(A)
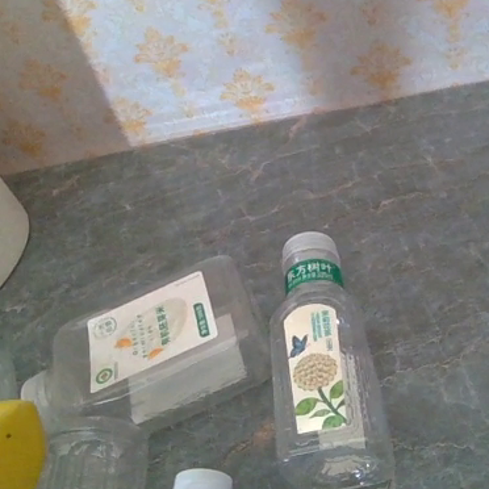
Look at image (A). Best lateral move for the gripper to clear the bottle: left.
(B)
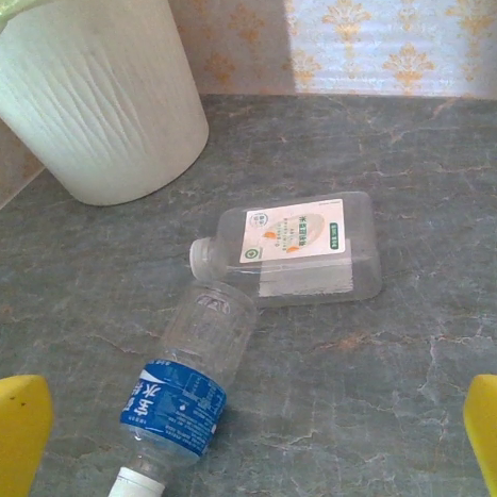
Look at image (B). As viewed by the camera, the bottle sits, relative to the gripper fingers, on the left.
